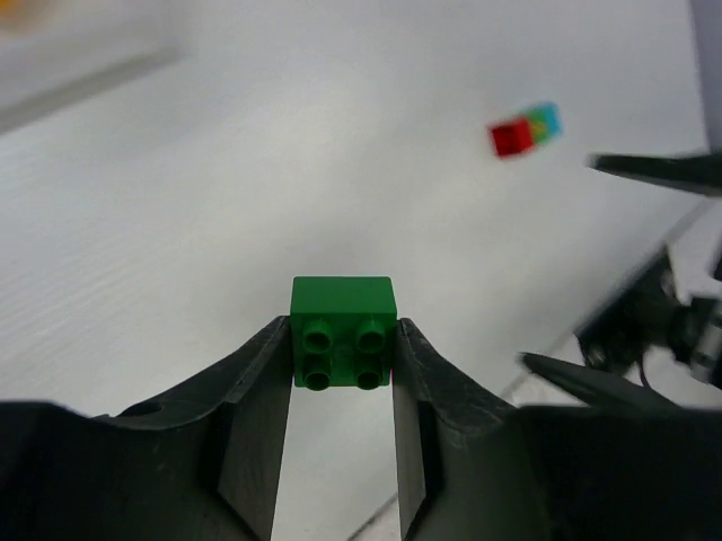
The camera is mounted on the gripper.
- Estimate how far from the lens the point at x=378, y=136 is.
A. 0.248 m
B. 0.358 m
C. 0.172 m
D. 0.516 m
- B. 0.358 m
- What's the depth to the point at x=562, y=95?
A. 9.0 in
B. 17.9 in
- B. 17.9 in
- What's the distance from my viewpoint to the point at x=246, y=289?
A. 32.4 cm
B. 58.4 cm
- A. 32.4 cm
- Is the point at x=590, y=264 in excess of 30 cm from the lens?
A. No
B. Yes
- B. Yes
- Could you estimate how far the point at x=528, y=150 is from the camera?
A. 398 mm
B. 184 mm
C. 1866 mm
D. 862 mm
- A. 398 mm
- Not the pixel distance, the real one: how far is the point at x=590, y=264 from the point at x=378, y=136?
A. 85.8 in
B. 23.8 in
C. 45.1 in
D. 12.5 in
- D. 12.5 in
